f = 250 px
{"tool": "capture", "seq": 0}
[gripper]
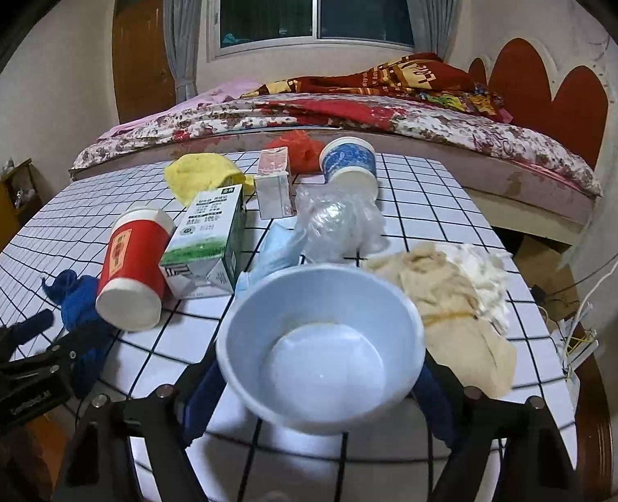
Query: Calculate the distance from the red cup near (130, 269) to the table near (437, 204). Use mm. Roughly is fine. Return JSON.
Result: {"answer_mm": 328}
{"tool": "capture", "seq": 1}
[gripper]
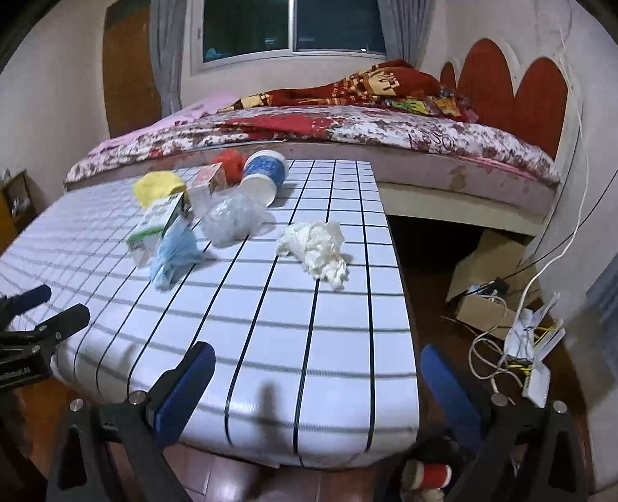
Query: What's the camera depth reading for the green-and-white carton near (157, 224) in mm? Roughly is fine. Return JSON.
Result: {"answer_mm": 262}
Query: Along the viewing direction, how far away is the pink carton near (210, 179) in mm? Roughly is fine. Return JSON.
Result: {"answer_mm": 340}
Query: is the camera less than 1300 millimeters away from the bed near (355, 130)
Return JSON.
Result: {"answer": true}
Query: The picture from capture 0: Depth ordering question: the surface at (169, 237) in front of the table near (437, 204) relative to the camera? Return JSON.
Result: {"answer": true}
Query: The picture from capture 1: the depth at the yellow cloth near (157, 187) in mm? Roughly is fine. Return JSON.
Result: {"answer_mm": 357}
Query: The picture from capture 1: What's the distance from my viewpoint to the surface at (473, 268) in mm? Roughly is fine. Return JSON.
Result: {"answer_mm": 800}
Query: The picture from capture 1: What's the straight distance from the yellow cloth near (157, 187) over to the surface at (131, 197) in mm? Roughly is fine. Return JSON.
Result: {"answer_mm": 199}
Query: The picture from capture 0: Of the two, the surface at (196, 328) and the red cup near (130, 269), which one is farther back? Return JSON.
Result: {"answer": "surface at (196, 328)"}
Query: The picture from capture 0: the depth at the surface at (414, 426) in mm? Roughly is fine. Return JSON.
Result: {"answer_mm": 99}
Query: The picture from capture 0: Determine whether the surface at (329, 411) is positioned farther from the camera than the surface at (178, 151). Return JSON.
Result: {"answer": false}
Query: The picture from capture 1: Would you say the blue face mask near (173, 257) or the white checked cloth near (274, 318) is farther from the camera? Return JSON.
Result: {"answer": "blue face mask"}
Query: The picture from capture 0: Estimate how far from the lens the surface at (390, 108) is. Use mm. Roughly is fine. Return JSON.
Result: {"answer_mm": 503}
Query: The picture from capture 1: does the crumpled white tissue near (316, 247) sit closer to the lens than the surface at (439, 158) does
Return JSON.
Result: {"answer": true}
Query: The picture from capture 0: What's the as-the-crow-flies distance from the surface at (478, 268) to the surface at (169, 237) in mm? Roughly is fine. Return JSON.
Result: {"answer_mm": 232}
